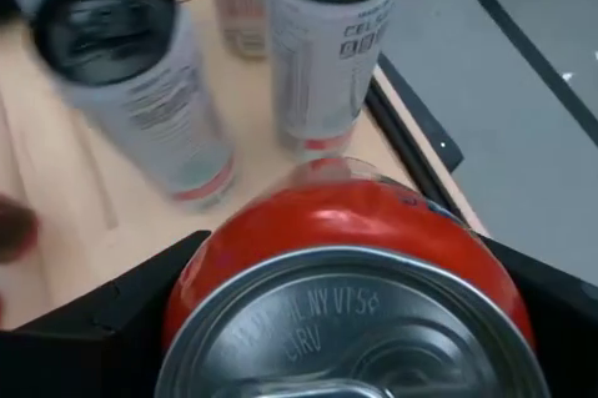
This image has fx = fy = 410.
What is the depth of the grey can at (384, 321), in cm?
6.2
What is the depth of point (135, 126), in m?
0.158
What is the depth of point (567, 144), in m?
1.385
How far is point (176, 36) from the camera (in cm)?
14.6
